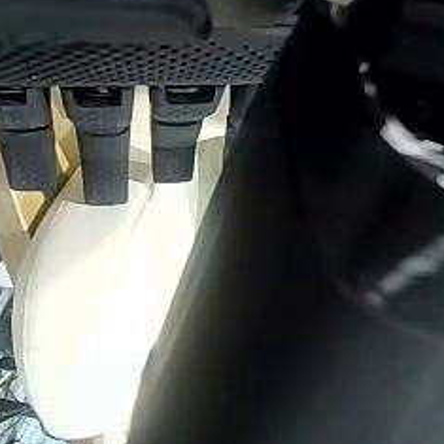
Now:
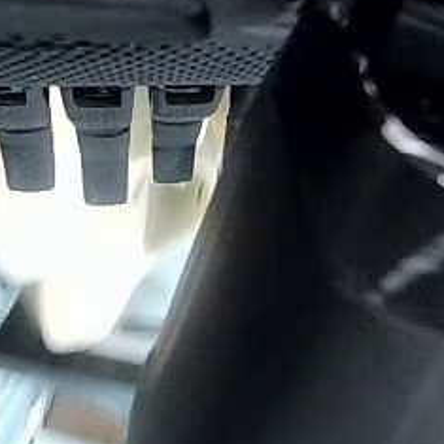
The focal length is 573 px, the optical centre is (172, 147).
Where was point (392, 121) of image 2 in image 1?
on the gripper
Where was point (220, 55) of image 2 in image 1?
on the gripper
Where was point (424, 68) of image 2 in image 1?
on the gripper
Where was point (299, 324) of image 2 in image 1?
on the gripper
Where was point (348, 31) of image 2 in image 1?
on the gripper
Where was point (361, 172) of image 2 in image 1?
on the gripper
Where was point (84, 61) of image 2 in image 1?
on the gripper
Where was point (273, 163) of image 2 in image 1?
on the gripper
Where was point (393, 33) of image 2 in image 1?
on the gripper
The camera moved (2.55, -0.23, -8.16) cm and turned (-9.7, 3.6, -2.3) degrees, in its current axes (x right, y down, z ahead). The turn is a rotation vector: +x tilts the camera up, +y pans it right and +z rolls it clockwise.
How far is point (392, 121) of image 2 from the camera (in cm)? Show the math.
In image 1: it moves with the camera, so can't triangulate
Depth ≈ 4.8 cm
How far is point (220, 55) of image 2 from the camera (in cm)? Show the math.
In image 1: it moves with the camera, so can't triangulate
Depth ≈ 8.0 cm
